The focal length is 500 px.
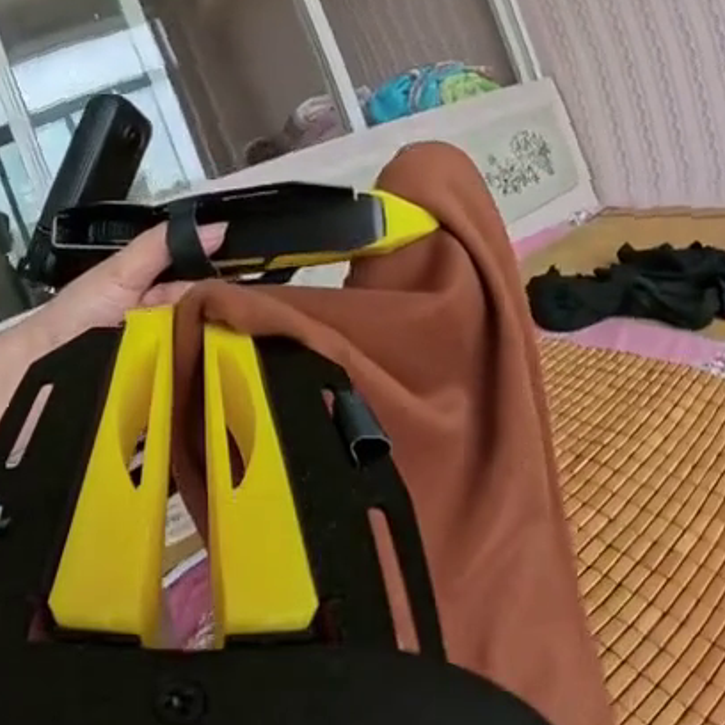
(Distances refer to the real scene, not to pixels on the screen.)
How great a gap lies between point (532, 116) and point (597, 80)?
284 millimetres

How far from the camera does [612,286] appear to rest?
1.064 meters

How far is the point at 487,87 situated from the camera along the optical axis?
1.561m

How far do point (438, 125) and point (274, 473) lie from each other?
148.7cm

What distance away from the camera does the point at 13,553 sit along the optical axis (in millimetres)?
56

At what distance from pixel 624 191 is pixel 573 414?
124.0 cm

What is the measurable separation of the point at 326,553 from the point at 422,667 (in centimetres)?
2.2

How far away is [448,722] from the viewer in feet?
0.167

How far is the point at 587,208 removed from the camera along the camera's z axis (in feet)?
5.668

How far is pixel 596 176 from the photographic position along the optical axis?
171.3cm

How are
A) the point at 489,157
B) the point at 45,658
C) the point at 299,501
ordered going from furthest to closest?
the point at 489,157 > the point at 299,501 > the point at 45,658

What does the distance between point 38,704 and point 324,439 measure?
2.37 inches

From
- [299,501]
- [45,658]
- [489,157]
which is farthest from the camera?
[489,157]

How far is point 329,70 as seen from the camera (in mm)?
1287

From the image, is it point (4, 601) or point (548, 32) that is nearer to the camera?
point (4, 601)

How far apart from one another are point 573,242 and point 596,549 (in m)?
1.117

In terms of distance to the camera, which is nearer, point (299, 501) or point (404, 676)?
point (404, 676)

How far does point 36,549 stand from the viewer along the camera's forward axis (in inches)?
2.26

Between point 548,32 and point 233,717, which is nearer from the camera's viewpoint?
point 233,717

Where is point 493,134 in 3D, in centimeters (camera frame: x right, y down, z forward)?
(44.7, -68.6, 148.7)

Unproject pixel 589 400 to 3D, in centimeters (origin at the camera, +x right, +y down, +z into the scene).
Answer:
(38.1, 6.7, 82.1)

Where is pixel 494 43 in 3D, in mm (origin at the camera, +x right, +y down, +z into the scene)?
(576, -1135, 1653)

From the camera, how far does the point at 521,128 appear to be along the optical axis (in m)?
1.550
